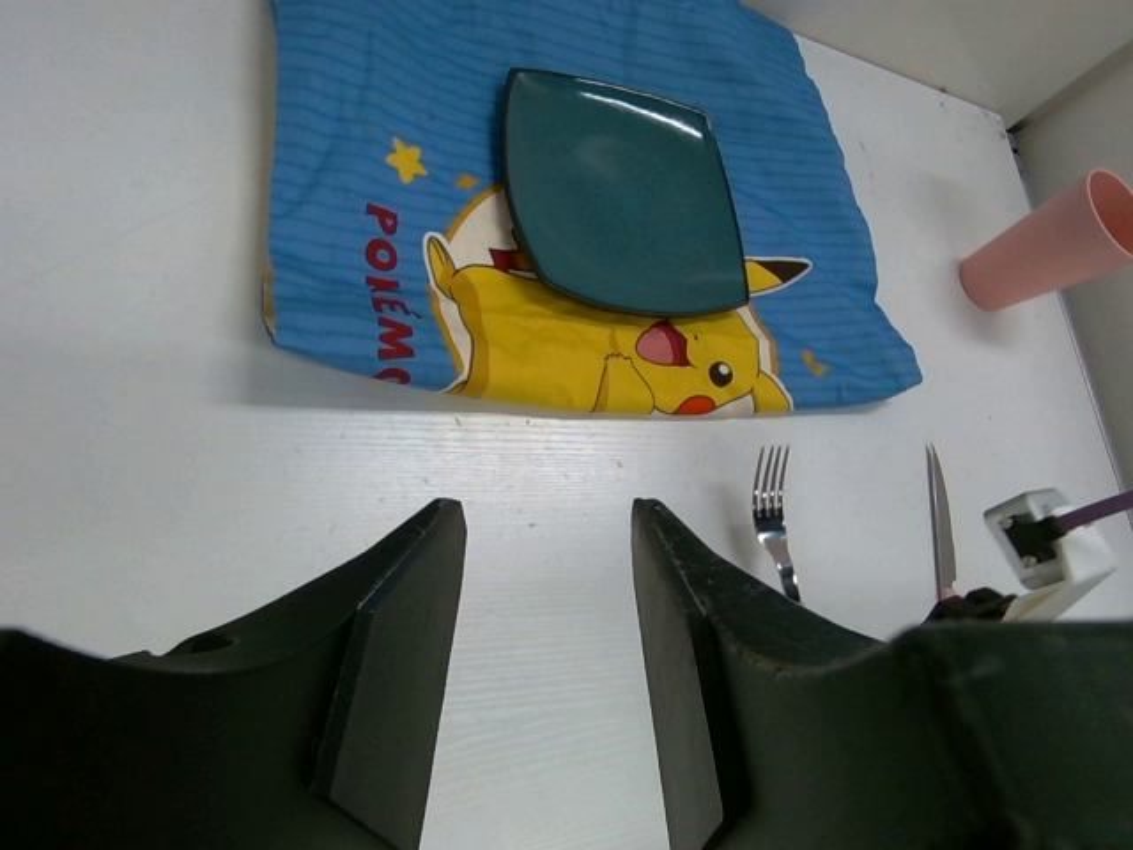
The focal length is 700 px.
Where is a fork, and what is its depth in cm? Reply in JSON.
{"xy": [769, 473], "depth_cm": 48.6}
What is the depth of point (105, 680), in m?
0.041
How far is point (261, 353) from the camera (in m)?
0.358
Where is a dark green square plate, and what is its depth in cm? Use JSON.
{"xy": [624, 213], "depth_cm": 47.1}
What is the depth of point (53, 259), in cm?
32.9
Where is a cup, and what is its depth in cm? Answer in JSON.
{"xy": [1075, 239], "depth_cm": 56.8}
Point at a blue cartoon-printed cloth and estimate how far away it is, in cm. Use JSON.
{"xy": [399, 282], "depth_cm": 39.2}
